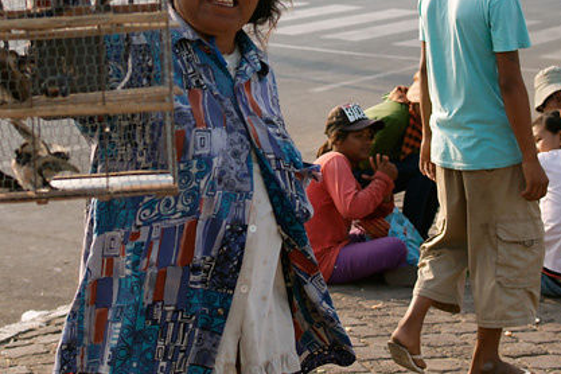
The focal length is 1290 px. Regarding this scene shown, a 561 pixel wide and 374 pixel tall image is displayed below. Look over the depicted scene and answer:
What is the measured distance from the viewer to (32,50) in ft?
8.19

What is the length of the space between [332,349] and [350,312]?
272 cm

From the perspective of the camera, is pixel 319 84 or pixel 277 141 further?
pixel 319 84

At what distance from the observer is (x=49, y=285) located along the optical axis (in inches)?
242

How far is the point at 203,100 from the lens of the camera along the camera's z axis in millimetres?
2578

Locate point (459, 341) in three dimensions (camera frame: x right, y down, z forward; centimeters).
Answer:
(71, 61, 520)

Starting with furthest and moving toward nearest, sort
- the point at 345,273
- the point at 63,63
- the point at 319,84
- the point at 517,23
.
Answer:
the point at 319,84
the point at 345,273
the point at 517,23
the point at 63,63

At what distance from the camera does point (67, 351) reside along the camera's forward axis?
258cm

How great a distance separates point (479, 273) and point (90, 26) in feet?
8.28

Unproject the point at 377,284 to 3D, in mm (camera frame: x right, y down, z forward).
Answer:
(446, 450, 6000)

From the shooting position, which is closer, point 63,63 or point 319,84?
point 63,63

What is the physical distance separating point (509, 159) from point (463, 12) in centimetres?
53

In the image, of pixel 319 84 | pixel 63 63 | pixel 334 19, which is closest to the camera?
pixel 63 63

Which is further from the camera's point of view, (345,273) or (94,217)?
(345,273)

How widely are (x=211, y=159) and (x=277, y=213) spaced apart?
0.20m

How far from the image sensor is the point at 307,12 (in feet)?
56.6

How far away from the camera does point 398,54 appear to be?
13719 millimetres

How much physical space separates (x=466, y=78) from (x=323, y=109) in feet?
19.9

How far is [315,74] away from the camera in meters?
12.3

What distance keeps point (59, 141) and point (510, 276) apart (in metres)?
2.17

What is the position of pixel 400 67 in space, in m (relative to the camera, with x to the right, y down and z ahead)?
(1.18, -1.18, 12.80)

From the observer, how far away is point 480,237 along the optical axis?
15.1 feet

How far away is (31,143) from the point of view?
2.64m
